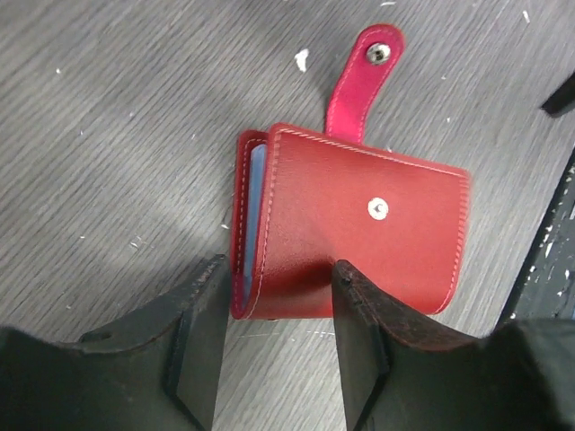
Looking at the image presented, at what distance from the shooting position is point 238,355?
0.512 feet

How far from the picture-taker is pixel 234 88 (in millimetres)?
158

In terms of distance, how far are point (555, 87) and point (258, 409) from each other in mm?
287

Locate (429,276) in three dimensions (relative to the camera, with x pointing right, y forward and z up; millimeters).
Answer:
(65, 178, -28)

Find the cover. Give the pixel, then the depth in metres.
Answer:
(354,224), 0.159 metres

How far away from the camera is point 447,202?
182 millimetres

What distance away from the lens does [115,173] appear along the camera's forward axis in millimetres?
136

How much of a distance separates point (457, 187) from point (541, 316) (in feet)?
0.462

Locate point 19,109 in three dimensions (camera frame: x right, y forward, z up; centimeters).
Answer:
(-8.6, 12.3, 3.4)

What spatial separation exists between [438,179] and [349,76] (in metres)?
0.062

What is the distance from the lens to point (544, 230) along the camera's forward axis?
0.860ft

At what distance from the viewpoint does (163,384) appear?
0.221ft

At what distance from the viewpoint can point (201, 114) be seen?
5.96 inches

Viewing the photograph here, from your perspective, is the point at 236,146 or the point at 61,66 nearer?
the point at 61,66

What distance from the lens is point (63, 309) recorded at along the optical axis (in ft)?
0.418

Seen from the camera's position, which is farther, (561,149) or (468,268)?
(561,149)

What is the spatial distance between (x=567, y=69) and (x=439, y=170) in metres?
0.188

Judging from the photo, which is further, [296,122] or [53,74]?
[296,122]
